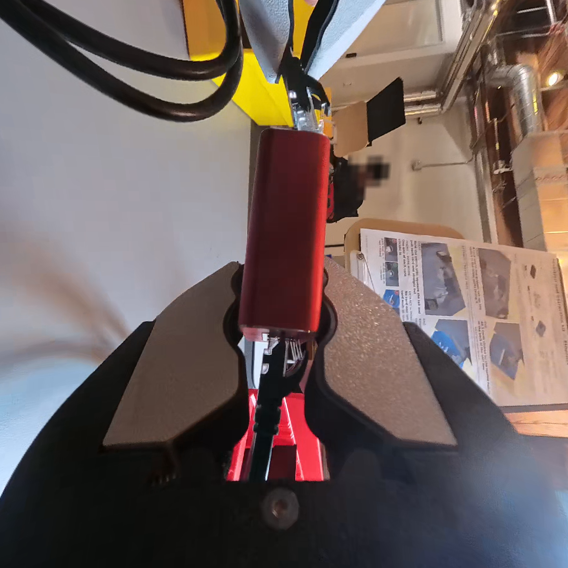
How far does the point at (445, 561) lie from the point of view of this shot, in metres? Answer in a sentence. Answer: I'd say 0.04 m.
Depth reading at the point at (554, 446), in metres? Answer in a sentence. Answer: The camera is 2.29 m from the point at (554, 446).
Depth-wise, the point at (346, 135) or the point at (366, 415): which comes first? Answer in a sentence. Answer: The point at (366, 415) is closer to the camera.
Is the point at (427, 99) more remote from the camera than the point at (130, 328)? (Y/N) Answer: Y.
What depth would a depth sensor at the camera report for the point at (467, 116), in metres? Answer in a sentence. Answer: I'd estimate 4.93 m.
